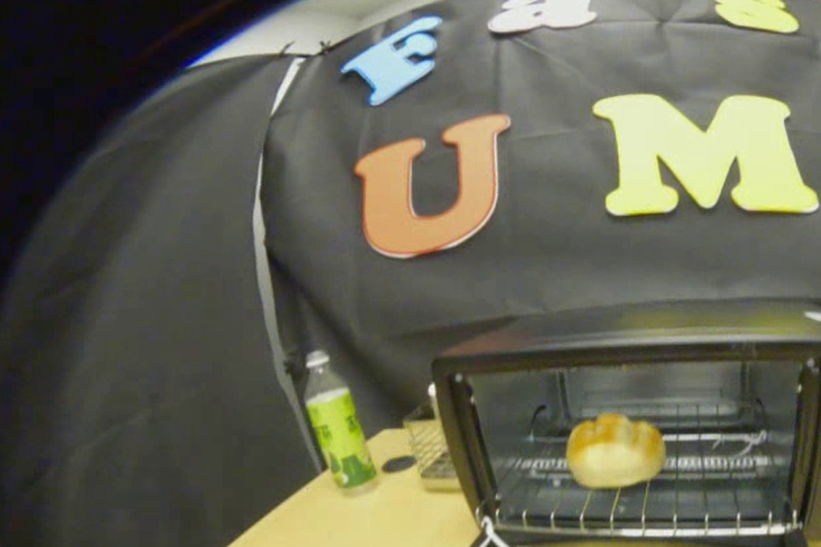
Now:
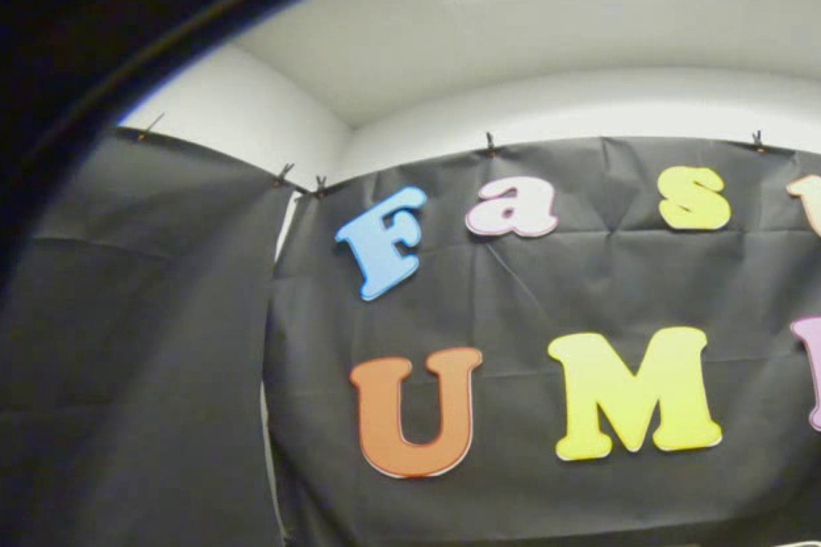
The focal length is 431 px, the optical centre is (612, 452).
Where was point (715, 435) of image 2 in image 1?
[809, 201]
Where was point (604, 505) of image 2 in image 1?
[670, 270]
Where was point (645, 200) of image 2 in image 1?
[698, 3]
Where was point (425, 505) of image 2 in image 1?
[440, 285]
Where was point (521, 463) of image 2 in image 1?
[560, 221]
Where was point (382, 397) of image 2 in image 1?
[390, 179]
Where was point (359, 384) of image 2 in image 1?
[365, 173]
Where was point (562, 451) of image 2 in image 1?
[614, 205]
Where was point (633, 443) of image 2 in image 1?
[706, 199]
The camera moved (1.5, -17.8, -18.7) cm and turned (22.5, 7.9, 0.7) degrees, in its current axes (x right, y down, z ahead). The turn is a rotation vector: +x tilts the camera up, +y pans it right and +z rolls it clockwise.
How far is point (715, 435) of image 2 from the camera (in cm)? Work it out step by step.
In image 1: (809, 201)
Lens distortion: too large to triangulate
Estimated depth ≈ 88.4 cm
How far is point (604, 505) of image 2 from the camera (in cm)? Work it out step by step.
In image 1: (670, 270)
Lens distortion: too large to triangulate
Estimated depth ≈ 85.1 cm
